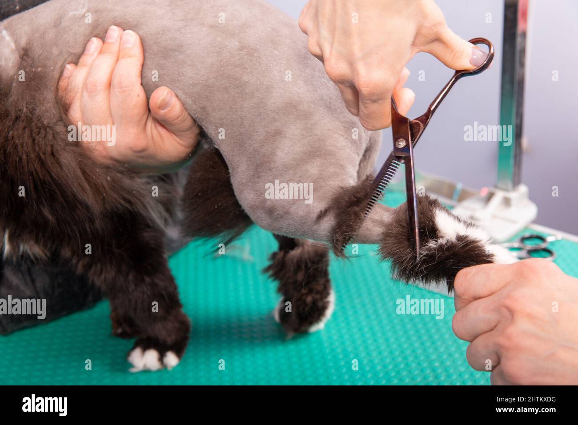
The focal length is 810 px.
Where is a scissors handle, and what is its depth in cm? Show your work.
Position in the image: (446, 89)
Edges: (412, 142), (491, 42)
Apparent size = √((491 - 412)² + (142 - 42)²) = 127 px
True size ≈ 8.7 cm
Distance = focal length × true size / apparent size = 810 × 8.7 / 127 = 55.5 cm
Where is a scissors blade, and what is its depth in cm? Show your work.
Position in the image: (412, 205)
Edges: (409, 144), (416, 261)
Apparent size = √((416 - 409)² + (261 - 144)²) = 117 px
True size ≈ 8.0 cm
Distance = focal length × true size / apparent size = 810 × 8.0 / 117 = 55.4 cm
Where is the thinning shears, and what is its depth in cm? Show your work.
Position in the image: (407, 145)
Edges: (363, 218), (471, 39)
Apparent size = √((471 - 363)² + (218 - 39)²) = 209 px
True size ≈ 14.4 cm
Distance = focal length × true size / apparent size = 810 × 14.4 / 209 = 55.8 cm
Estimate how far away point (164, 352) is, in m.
0.83
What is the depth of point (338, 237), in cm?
57.9
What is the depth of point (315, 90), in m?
0.61
